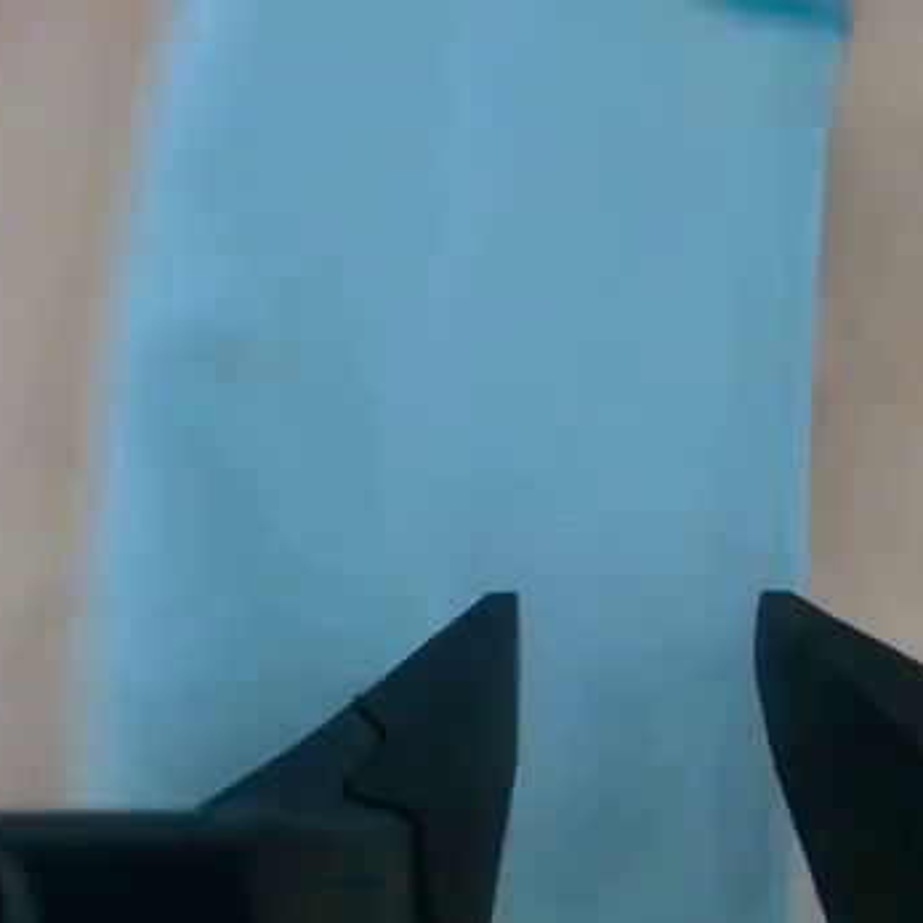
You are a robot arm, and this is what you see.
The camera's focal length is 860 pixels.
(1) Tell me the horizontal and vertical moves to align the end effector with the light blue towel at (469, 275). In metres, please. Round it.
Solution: left: 0.03 m and up: 0.04 m
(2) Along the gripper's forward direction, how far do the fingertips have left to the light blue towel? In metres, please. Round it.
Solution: roughly 0.06 m
